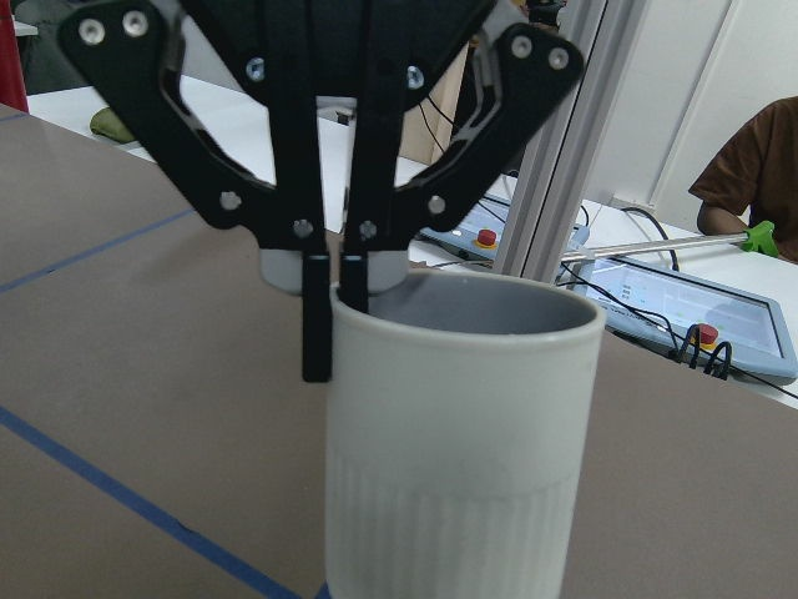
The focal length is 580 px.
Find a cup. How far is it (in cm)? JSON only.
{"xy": [461, 386], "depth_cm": 14.1}
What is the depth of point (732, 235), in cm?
112.0
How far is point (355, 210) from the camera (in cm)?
15.1
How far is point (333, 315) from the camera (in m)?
0.157
